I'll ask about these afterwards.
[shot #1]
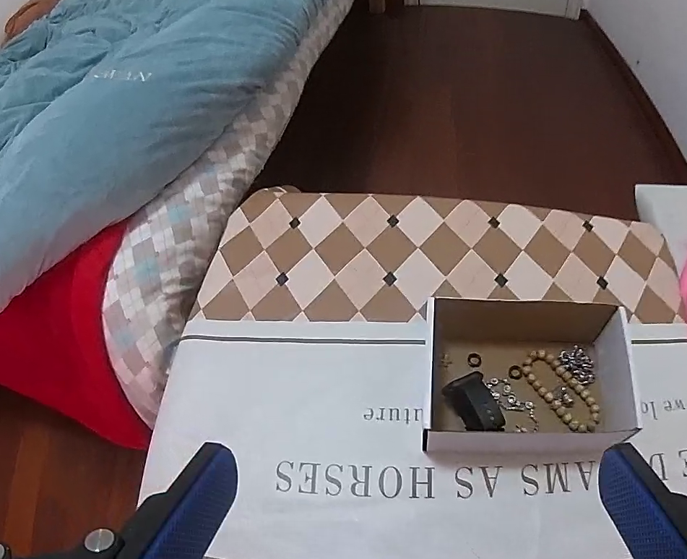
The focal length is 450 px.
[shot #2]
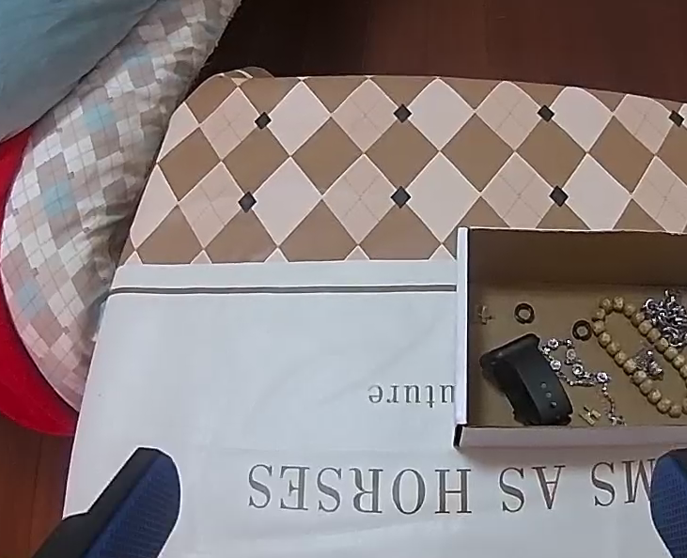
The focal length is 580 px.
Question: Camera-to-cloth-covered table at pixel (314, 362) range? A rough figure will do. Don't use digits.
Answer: Thirty-nine centimetres.

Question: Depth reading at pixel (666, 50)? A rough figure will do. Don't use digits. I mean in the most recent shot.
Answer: One hundred five centimetres.

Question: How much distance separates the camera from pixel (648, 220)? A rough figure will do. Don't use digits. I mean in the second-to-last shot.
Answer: Eighty centimetres.

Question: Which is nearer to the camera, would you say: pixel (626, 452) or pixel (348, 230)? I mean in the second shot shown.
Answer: Pixel (626, 452).

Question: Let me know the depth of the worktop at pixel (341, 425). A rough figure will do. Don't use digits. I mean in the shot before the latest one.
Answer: Thirty-nine centimetres.

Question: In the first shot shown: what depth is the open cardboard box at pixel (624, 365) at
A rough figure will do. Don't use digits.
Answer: Thirty-two centimetres.

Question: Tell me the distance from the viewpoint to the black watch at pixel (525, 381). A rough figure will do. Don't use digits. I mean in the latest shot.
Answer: Thirty centimetres.

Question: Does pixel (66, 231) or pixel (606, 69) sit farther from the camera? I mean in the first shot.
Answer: Pixel (606, 69).

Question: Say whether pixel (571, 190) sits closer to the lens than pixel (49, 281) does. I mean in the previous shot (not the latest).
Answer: No.

